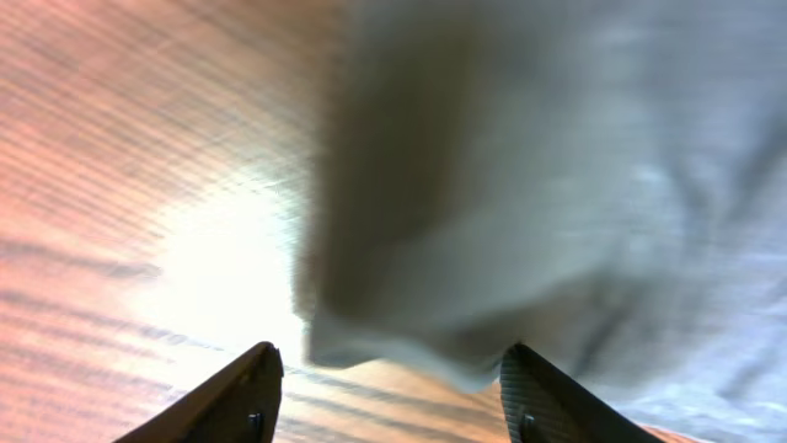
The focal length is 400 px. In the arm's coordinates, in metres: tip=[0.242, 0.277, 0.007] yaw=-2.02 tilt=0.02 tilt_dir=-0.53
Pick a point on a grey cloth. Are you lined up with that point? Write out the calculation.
Grey cloth: at (553, 201)
Spot straight below the gripper: (389, 323)
Gap right in the image ~ 0.039 m
Gap up in the image ~ 0.037 m
Image right, in the arm's axes = (cos(yaw), sin(yaw)) = (cos(-2.02), sin(-2.02)) = (-0.434, -0.901)
Image up, in the arm's axes = (-sin(yaw), cos(yaw)) = (0.901, -0.434)
Move = gap right * image right + gap up * image up = 0.039 * (-0.434, -0.901) + 0.037 * (0.901, -0.434) = (0.016, -0.051) m
New position = tip + move = (0.242, 0.277) + (0.016, -0.051) = (0.258, 0.226) m
Length of the move = sqrt(0.016**2 + (-0.051)**2) = 0.053 m
Lined up (within 0.02 m)? 0.053 >= 0.02, so no
